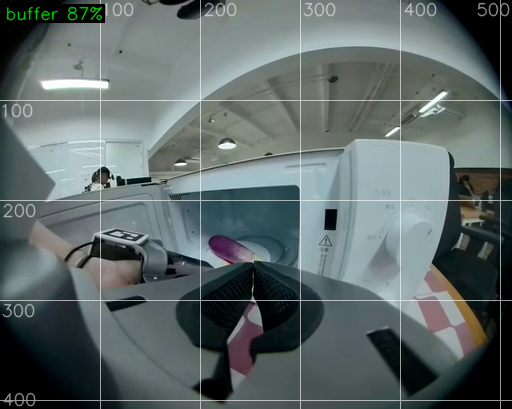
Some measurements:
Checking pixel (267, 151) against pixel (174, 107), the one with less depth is pixel (174, 107).
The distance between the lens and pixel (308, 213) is 0.12 metres.
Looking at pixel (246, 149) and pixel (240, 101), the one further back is pixel (246, 149).
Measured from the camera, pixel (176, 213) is 0.27 metres away.
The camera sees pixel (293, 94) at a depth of 2.72 metres.
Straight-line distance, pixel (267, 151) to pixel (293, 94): 2.97 metres.
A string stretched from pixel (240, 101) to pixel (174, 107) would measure 2.04 metres.
